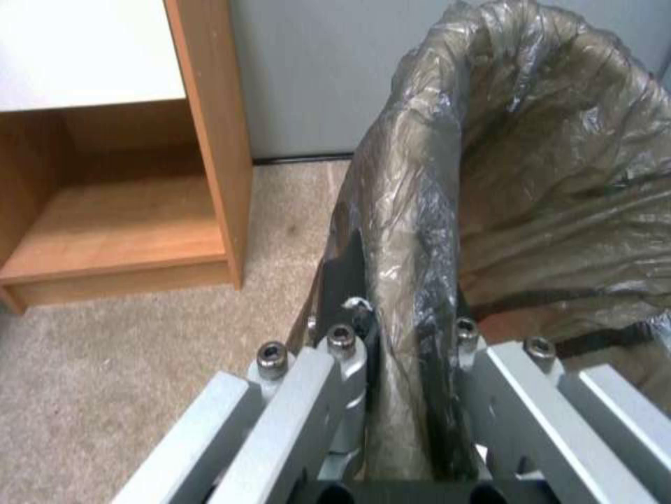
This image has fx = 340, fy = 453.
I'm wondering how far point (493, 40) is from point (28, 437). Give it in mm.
624 millimetres
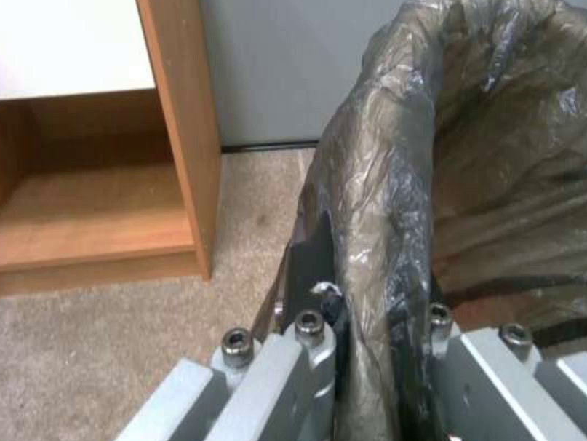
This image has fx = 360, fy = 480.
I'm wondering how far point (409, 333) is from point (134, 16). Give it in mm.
420 millimetres
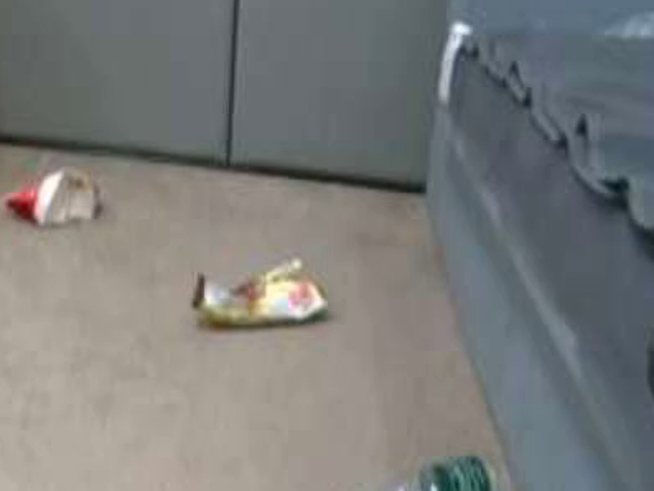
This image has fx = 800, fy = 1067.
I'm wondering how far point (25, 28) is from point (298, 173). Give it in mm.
575 millimetres
